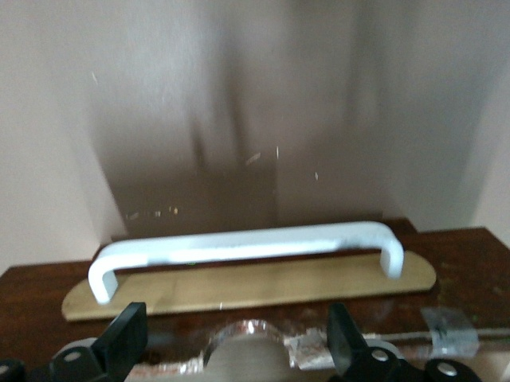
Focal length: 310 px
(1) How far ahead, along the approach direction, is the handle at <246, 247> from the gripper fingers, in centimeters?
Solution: Approximately 3.1 centimeters.
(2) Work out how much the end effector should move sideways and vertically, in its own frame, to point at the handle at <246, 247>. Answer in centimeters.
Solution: Right: 0.3 centimeters, up: 2.6 centimeters.
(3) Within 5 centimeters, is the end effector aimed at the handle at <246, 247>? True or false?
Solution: True
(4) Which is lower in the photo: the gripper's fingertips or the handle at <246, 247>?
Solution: The gripper's fingertips.
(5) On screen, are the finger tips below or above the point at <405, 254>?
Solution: Below.
